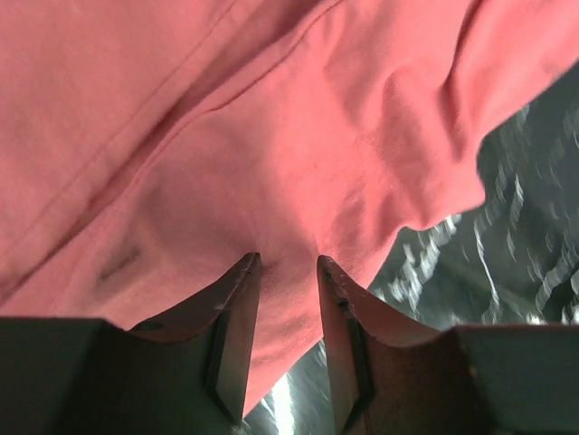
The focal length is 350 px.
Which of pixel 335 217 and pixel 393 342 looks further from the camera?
pixel 335 217

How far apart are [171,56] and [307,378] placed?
0.528 feet

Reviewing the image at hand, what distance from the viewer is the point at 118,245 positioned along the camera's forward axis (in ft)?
0.43

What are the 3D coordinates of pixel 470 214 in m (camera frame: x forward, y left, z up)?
(0.183, -0.094, 0.003)

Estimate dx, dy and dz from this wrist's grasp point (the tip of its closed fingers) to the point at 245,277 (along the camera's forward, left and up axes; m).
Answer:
(-0.032, 0.013, 0.000)

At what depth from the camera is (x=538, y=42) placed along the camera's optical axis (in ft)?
0.51

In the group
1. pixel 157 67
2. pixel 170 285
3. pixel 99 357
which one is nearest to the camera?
pixel 99 357

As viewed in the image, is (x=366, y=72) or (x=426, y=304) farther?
(x=426, y=304)

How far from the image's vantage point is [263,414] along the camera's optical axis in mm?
184

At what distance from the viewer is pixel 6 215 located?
118 mm

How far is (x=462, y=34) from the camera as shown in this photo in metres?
0.14

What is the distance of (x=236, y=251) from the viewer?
0.15 metres

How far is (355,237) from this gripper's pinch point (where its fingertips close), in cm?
3.5

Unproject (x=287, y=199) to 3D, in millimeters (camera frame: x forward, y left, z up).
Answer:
(144, 1, 9)

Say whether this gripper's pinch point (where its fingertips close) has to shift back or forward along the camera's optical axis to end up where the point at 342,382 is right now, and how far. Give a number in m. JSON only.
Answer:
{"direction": "back", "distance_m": 0.060}

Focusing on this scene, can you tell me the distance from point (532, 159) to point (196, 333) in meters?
0.19

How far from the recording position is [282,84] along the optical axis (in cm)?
12.9

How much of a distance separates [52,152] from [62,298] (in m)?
0.05

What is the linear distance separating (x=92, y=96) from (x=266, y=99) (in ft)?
0.19

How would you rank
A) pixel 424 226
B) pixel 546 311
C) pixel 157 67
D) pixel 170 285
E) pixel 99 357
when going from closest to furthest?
pixel 99 357, pixel 157 67, pixel 170 285, pixel 424 226, pixel 546 311

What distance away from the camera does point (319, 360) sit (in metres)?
0.18

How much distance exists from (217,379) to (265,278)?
0.240 feet

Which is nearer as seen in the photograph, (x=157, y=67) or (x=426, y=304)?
(x=157, y=67)

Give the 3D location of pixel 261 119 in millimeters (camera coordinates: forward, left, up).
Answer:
(130, 11, 37)

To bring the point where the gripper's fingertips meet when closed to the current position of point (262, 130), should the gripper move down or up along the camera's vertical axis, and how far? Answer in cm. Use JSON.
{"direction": "up", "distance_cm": 5.3}

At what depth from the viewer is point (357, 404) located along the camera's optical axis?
0.07 metres

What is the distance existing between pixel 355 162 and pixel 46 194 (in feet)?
0.38
